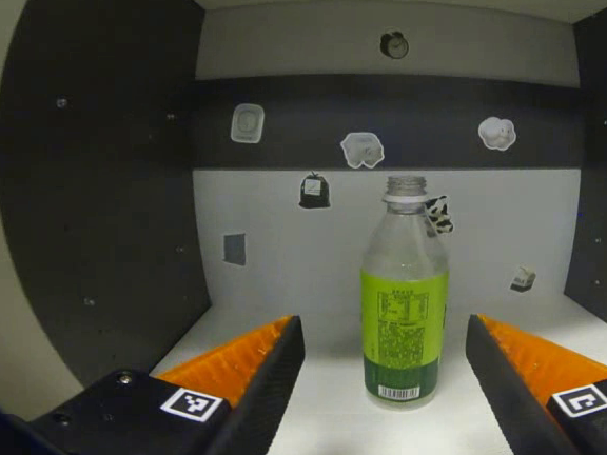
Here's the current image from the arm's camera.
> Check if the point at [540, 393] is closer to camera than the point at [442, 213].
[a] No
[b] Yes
b
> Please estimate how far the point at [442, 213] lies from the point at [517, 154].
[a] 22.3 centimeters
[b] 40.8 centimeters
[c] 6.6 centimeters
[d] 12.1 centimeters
d
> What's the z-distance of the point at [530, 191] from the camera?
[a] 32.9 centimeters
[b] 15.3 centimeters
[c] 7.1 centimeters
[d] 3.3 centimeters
a
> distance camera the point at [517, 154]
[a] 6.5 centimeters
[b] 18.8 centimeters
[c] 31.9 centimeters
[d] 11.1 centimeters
c
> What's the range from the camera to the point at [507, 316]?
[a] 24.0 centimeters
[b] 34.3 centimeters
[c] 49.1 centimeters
b
